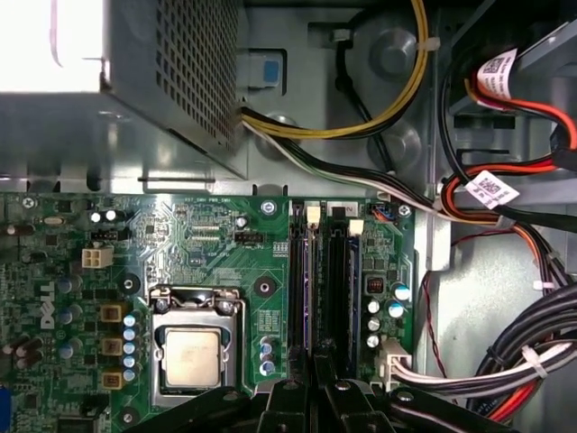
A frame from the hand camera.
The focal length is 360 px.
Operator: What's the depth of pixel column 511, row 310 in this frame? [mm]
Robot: Depth: 208 millimeters.
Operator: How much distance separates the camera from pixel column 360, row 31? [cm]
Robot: It's roughly 19.9 centimeters from the lens.
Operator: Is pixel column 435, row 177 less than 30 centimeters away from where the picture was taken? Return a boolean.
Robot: True
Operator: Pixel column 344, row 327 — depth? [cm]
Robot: That's 18.0 centimeters.
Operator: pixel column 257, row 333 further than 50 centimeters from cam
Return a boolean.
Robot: False
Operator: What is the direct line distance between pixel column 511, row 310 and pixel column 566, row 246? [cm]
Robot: Close to 4.7 centimeters.
